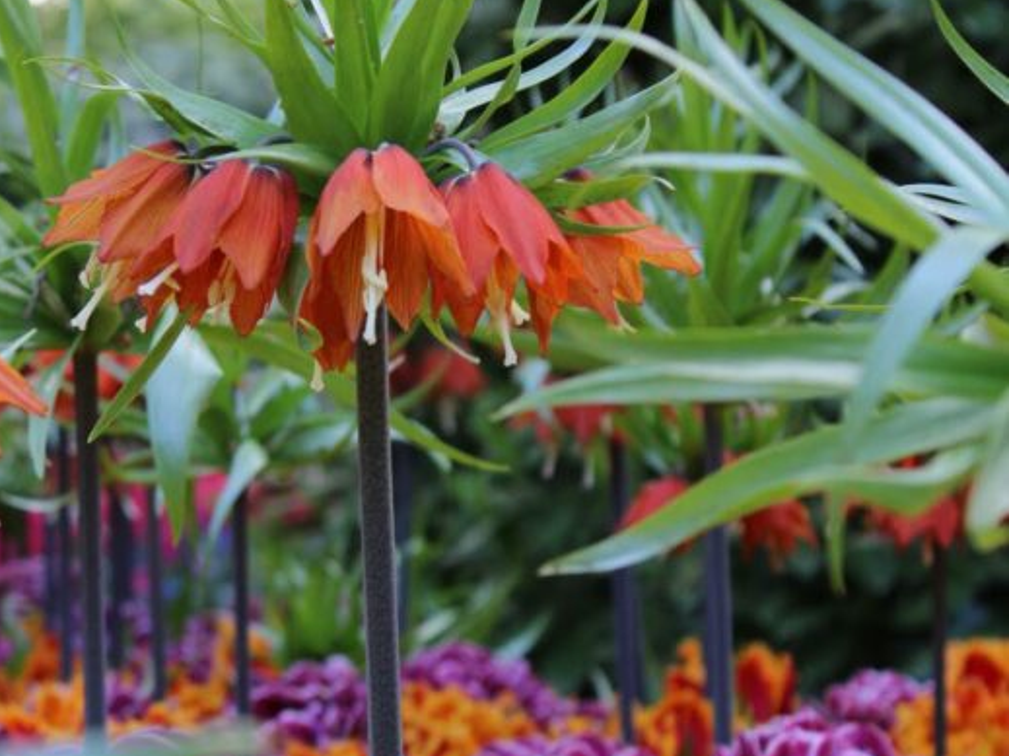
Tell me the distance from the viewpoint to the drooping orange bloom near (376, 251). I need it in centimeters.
100.6 centimeters
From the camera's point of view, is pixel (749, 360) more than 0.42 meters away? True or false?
True
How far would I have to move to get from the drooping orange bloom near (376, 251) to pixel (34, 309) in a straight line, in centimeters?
38.7 centimeters
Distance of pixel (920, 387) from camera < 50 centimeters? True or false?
False
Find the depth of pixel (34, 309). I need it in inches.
53.8 inches
